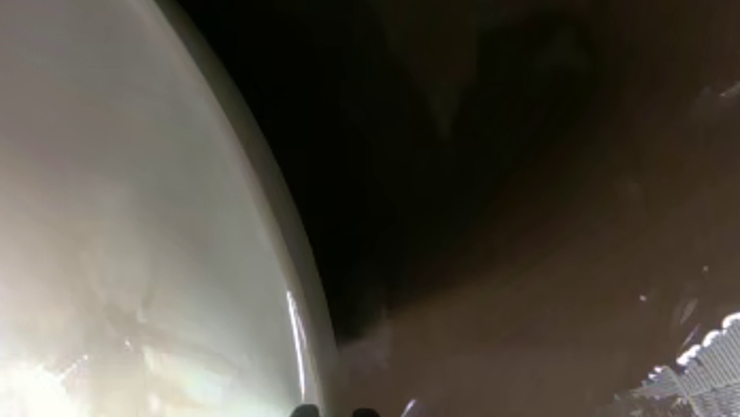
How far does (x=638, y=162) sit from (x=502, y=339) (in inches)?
1.31

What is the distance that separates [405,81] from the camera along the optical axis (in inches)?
3.67

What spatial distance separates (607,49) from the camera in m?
0.083

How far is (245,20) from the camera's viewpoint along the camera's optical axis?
98 millimetres

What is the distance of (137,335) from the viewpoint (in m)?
0.121

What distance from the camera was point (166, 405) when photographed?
124mm

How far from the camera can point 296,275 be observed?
0.348 feet

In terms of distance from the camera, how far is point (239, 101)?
0.102 metres

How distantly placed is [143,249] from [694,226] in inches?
3.26

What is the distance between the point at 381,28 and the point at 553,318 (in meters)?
0.047

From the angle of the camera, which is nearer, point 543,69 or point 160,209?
point 543,69

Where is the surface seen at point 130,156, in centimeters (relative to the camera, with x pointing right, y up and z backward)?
(-3.9, 0.8, -10.9)

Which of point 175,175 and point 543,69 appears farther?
point 175,175

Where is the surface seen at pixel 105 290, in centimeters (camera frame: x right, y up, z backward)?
(-4.7, -1.4, -12.0)

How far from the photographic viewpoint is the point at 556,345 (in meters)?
0.101

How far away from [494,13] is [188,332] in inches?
2.83

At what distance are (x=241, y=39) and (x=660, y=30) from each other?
0.056 m

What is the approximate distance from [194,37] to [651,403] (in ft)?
0.276

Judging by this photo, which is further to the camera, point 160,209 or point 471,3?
point 160,209

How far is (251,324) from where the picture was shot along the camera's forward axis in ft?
0.367

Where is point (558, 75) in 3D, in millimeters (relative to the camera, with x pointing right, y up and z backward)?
(23, 17, -86)
